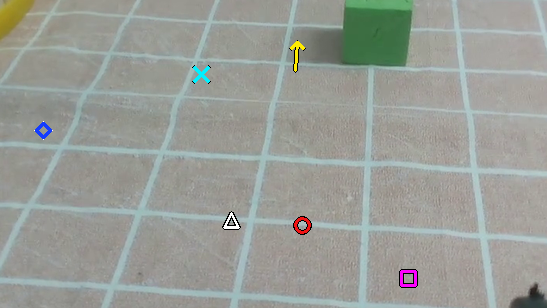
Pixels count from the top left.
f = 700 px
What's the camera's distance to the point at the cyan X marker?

About 38.4 cm

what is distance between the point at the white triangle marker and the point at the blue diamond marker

About 11.6 cm

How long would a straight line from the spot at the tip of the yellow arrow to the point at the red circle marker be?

About 14.0 cm

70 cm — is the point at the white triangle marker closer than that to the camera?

Yes

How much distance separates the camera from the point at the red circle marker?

About 29.9 cm

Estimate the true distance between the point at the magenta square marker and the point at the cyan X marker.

About 16.9 cm

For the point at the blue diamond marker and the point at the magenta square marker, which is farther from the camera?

The point at the blue diamond marker

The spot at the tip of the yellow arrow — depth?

About 40.4 cm

